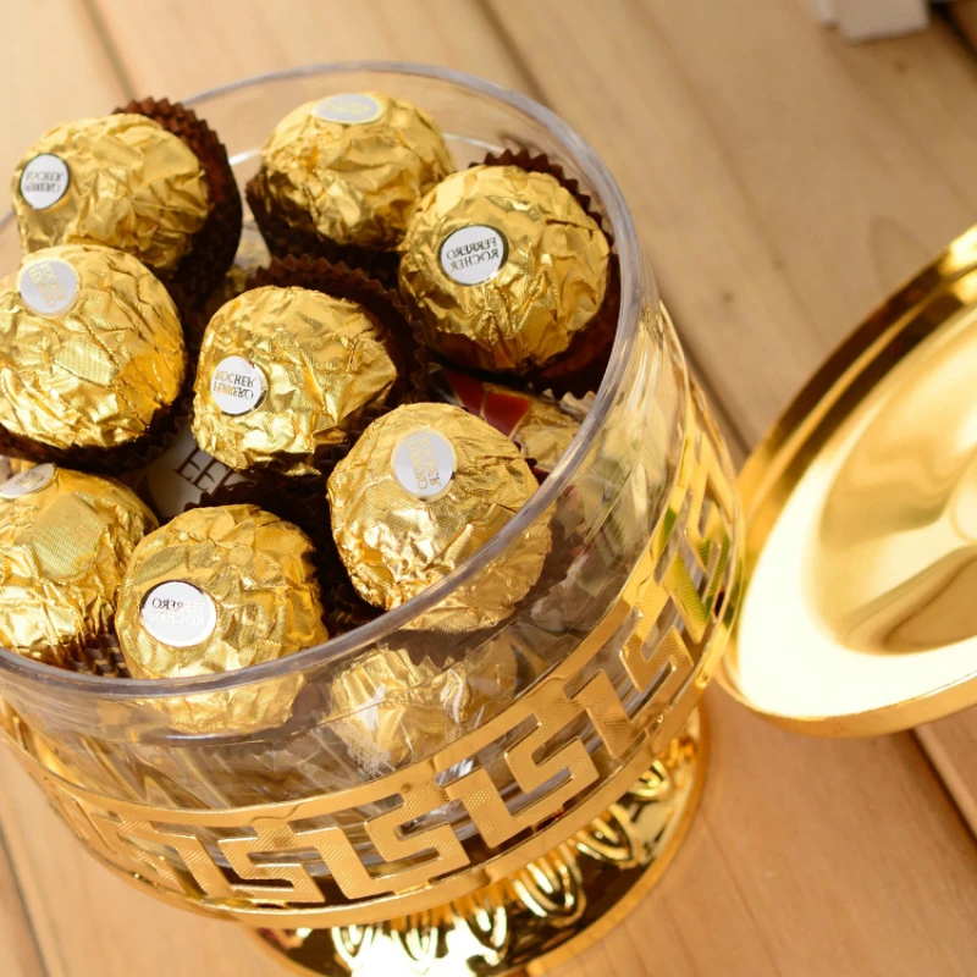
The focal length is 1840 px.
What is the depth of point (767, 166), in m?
0.365
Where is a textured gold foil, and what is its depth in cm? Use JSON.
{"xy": [243, 608], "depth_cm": 25.1}
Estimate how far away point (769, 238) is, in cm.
35.7
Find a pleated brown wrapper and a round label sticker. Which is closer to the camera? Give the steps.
Pleated brown wrapper: at (603, 323), depth ≈ 27.8 cm
Round label sticker: at (178, 614), depth ≈ 25.0 cm
Compare the depths: 25.0 < 27.8
Closer: round label sticker
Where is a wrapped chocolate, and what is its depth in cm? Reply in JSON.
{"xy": [134, 192], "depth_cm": 28.5}
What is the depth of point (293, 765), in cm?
24.7
